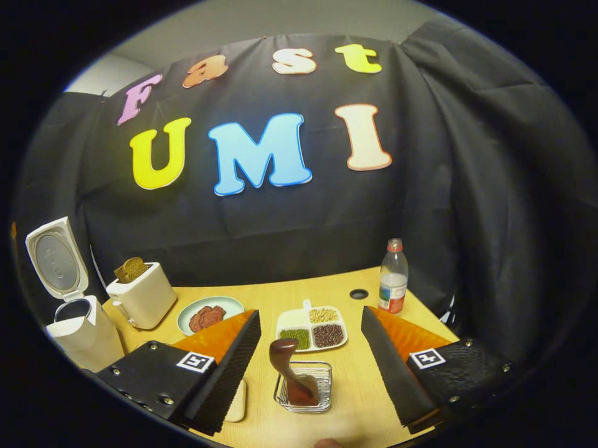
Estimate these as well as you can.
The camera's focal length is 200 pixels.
[request] Length of the straight line joining the point at 319,106 and the point at 286,327 in centimetres? Round it.
[reply] 79
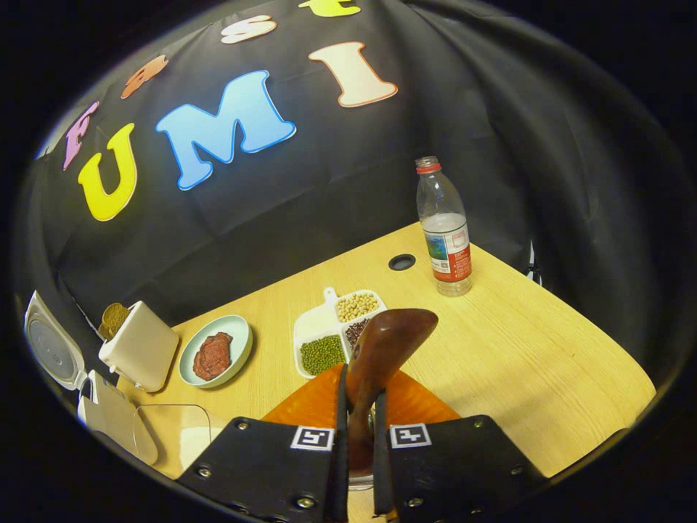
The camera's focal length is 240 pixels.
[request] Length of the straight line joining the point at 529,241 and the point at 280,334 in centimetres? Round it.
[reply] 70
